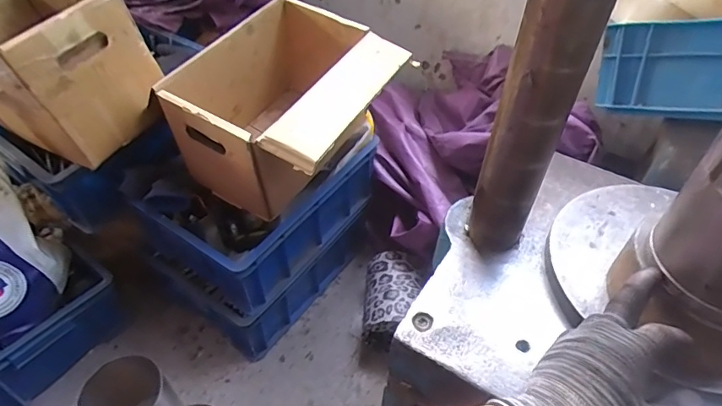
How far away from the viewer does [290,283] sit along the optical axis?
2.919 ft

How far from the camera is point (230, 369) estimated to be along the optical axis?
0.922 meters

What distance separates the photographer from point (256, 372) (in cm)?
90.9

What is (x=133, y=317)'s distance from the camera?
965mm

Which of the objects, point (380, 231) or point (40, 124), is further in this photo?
point (380, 231)

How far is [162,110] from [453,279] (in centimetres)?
52.0

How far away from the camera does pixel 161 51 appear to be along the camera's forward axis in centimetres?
102.4

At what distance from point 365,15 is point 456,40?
25.3 cm

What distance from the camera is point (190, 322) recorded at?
0.972 metres

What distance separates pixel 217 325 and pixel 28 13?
66.5cm

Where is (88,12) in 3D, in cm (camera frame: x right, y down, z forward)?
(-38.5, -26.9, 67.4)

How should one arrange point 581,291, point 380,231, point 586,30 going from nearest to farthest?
point 586,30 → point 581,291 → point 380,231

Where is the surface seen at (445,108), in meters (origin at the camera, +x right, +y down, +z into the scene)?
(0.190, -0.213, 1.067)

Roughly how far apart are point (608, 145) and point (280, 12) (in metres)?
0.748

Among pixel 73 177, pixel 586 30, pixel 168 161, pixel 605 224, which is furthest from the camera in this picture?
pixel 168 161

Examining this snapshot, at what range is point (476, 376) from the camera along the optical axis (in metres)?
0.455

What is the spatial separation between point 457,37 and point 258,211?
0.629m

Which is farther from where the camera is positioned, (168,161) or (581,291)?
(168,161)

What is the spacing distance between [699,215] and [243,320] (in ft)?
2.243

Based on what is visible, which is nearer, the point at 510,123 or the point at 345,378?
the point at 510,123

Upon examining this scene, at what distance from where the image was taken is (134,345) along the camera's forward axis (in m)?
0.949

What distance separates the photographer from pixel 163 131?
824 mm

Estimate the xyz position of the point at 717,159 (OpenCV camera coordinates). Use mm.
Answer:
(271, -33, 358)
